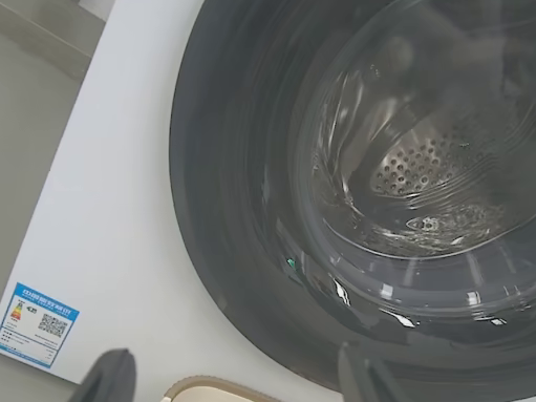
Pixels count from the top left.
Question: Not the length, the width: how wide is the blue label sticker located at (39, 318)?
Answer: About 65mm.

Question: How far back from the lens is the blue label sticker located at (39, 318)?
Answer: About 513mm.

